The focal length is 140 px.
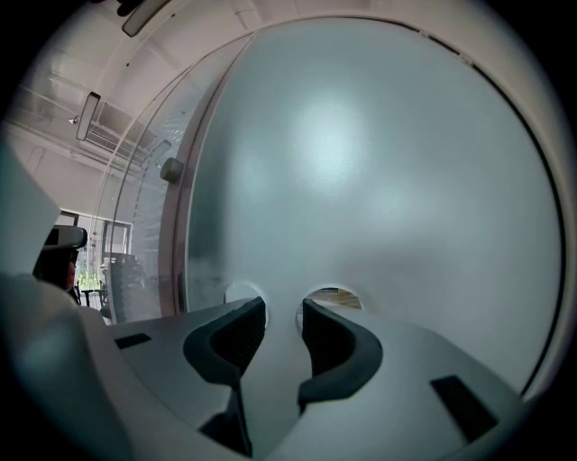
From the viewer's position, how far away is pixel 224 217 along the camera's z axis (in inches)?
6.66

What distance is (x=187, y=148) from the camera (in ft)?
0.491
